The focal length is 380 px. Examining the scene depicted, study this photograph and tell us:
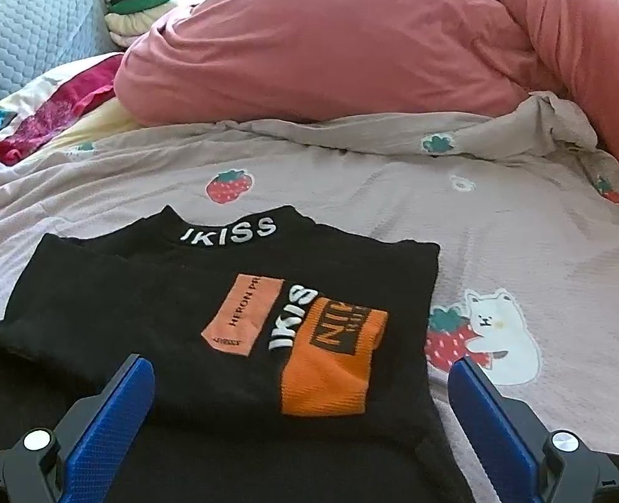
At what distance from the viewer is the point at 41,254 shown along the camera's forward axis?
32.4 cm

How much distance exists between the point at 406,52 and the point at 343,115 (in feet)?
0.400

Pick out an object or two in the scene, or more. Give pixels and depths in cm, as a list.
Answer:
- bed [584,235]: 31.9 cm

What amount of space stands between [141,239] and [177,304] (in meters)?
0.111

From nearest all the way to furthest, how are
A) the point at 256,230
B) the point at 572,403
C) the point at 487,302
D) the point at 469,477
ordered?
the point at 469,477 → the point at 572,403 → the point at 487,302 → the point at 256,230

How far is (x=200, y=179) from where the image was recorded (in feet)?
1.528

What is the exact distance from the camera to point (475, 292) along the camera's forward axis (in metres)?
0.285

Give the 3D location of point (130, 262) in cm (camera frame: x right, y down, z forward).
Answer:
(-17.0, 1.0, 33.3)

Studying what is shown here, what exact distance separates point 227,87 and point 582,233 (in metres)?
0.494

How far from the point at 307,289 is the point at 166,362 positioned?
109 mm

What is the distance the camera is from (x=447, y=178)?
42.3cm

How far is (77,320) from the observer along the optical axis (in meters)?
0.258

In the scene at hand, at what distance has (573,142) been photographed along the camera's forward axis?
1.311 ft

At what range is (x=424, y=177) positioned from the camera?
426 millimetres

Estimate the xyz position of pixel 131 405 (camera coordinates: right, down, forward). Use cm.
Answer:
(-5.1, 4.4, 9.5)

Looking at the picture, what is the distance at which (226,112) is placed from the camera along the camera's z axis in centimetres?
54.7

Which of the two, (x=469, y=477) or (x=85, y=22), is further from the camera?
(x=85, y=22)

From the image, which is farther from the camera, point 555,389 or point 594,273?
point 594,273
